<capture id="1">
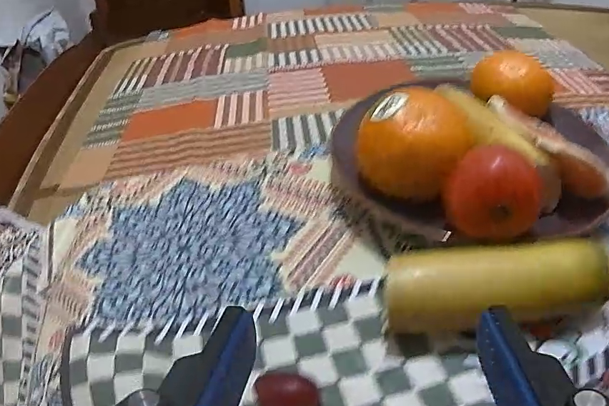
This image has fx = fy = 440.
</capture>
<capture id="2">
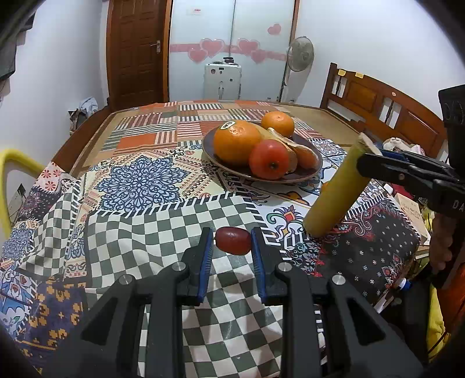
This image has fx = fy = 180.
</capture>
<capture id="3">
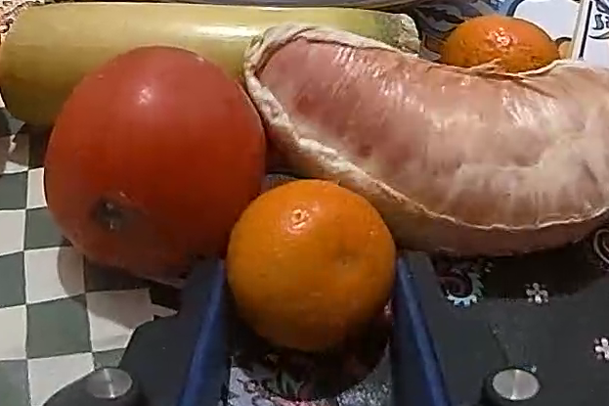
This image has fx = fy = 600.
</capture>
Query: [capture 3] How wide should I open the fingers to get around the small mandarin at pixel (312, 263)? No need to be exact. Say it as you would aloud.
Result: Three centimetres.
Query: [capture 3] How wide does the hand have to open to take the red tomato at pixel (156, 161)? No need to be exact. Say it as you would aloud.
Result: Four centimetres.
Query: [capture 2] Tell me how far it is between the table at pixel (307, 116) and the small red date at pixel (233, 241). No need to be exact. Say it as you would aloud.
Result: One hundred thirty-five centimetres.
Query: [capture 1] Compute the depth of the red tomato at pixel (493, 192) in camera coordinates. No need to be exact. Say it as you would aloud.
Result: Nineteen centimetres.
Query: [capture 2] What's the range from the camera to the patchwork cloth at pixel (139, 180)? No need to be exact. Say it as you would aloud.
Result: Twenty-three centimetres.
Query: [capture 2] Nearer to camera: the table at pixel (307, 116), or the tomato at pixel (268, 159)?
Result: The tomato.
